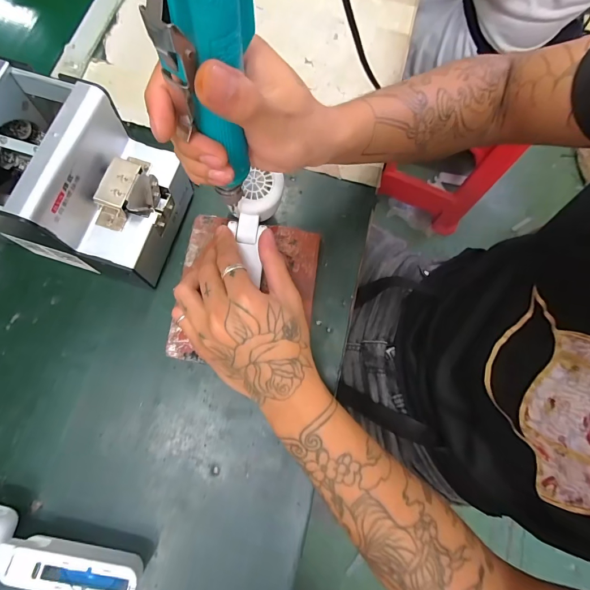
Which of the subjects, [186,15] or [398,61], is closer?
[186,15]

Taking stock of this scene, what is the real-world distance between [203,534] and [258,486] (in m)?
0.062

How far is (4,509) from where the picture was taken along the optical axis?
0.299m

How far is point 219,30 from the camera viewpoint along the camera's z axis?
5.70 inches

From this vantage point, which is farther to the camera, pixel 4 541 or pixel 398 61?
pixel 398 61

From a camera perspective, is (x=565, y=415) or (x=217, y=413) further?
(x=217, y=413)

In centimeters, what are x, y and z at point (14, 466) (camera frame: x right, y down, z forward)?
(-26.7, 16.0, 32.2)

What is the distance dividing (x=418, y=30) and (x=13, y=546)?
3.122 feet

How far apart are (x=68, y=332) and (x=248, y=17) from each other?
1.122 ft

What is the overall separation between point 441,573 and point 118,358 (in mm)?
325

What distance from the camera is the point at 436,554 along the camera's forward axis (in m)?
0.293

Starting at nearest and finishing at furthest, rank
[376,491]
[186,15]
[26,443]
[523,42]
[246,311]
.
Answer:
[186,15], [246,311], [376,491], [26,443], [523,42]

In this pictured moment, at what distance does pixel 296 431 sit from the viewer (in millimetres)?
293

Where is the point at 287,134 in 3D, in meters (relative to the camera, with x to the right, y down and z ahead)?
(-0.006, -0.098, 0.204)

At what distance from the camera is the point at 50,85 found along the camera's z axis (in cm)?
25.6

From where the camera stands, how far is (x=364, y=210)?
0.422m

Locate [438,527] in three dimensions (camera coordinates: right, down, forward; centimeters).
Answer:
(10.5, 17.3, 30.1)

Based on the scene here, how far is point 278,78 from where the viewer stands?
198mm

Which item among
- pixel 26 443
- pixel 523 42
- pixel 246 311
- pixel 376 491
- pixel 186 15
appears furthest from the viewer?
pixel 523 42

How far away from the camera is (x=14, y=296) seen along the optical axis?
34.5 centimetres

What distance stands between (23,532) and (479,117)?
0.551m

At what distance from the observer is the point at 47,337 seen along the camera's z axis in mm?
349

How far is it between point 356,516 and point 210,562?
0.140 metres
